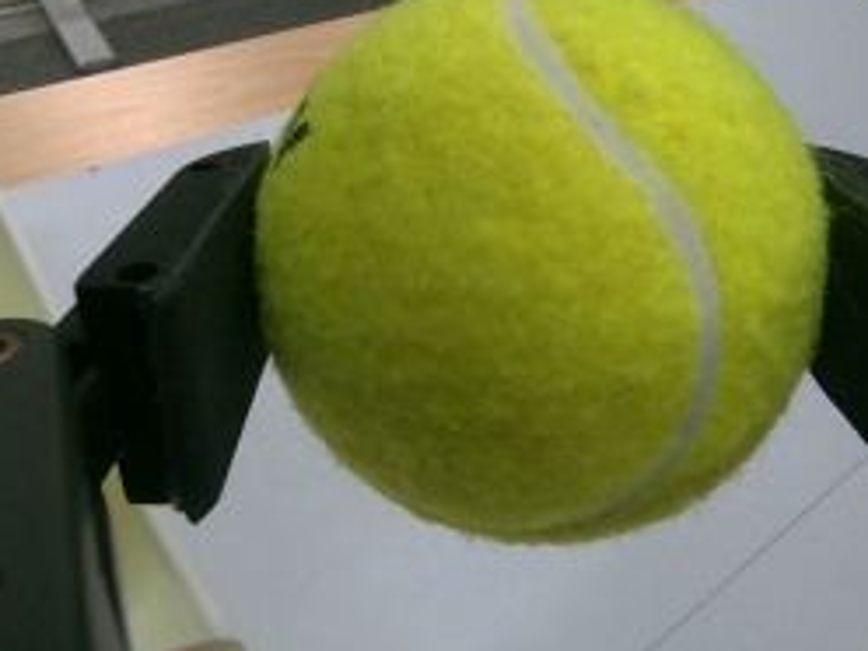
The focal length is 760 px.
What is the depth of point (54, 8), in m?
1.558
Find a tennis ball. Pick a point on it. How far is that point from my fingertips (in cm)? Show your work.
Where the fingertips would meet: pixel (513, 229), depth ≈ 10.8 cm
Tennis ball: pixel (544, 208), depth ≈ 7.3 cm
Ahead = object depth − fingertip depth = 7.3 − 10.8 = -3.5 cm
Right of the fingertips ≈ 0.1 cm
Down from the fingertips ≈ -0.1 cm
Distance = √(ahead² + right² + down²) = √((-3.5)² + 0.1² + (-0.1)²) = 3.5 cm
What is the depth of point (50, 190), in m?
0.340
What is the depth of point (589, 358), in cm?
7.3
